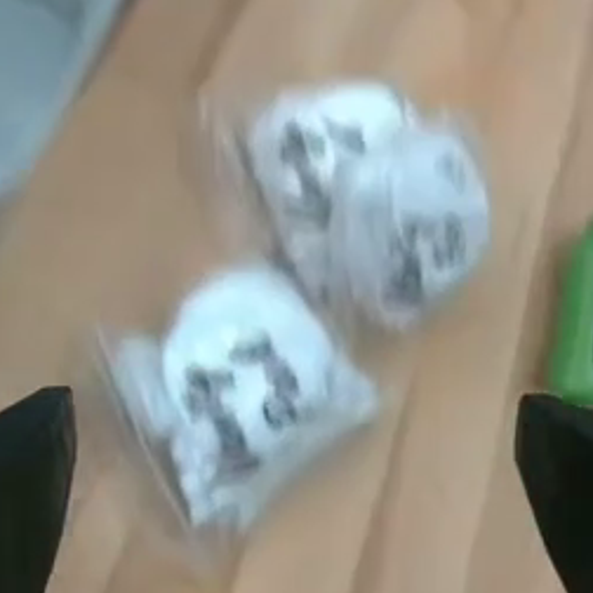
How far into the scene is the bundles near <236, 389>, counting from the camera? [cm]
26.2cm
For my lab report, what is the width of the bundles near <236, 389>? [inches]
3.0in
